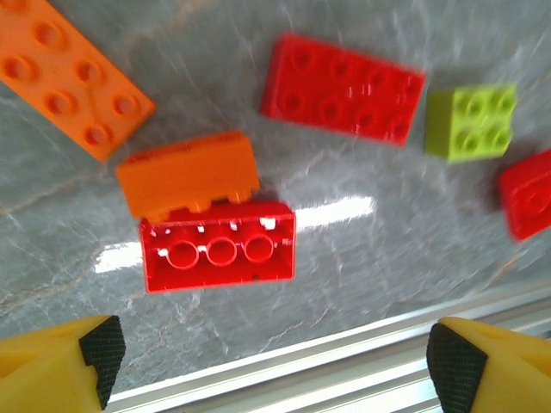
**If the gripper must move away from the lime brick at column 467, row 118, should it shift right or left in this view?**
left

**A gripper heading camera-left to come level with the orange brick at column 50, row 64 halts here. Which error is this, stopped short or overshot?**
stopped short

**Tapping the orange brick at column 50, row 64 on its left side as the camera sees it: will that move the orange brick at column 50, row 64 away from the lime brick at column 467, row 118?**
no

